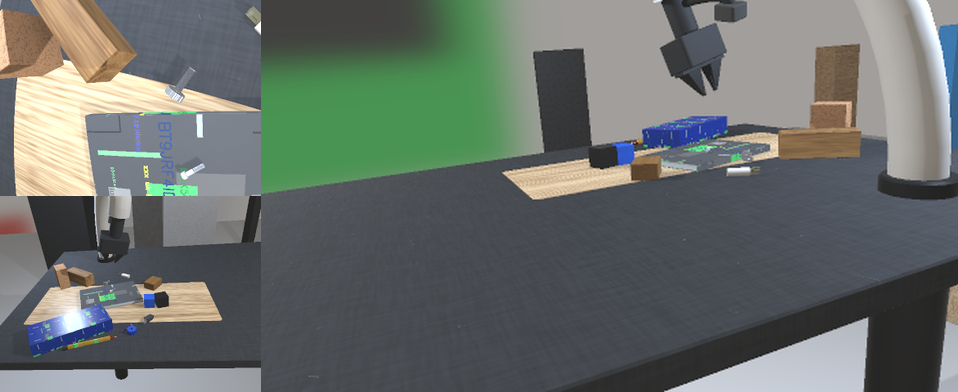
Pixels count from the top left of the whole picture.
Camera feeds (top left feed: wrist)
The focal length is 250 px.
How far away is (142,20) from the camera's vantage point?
246 mm

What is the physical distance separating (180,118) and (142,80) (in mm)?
57

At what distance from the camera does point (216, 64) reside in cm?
21.8

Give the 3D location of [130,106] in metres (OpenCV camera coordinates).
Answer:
(0.000, 0.009, 0.258)

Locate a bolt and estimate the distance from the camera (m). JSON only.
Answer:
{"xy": [191, 171], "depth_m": 0.217}

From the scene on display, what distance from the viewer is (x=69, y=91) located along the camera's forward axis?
11.48 inches

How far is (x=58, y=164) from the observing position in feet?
1.024

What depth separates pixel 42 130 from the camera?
0.318 metres

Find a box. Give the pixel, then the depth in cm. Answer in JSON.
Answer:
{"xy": [20, 46], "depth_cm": 23.3}

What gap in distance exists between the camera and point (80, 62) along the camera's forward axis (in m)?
0.227

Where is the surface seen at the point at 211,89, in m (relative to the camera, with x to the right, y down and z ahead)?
(0.076, -0.009, 0.222)

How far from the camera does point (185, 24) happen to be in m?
0.227

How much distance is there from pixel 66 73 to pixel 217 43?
17.6 centimetres

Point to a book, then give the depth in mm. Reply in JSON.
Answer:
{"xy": [181, 143], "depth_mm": 226}

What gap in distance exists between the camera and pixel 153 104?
24.7 centimetres
